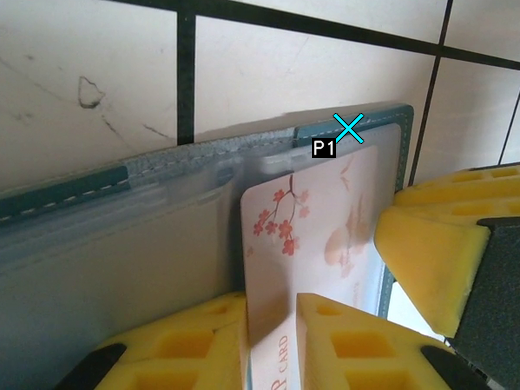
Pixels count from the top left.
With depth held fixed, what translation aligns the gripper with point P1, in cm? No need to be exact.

Right 2cm; up 4cm

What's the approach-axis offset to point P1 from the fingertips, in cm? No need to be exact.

3cm

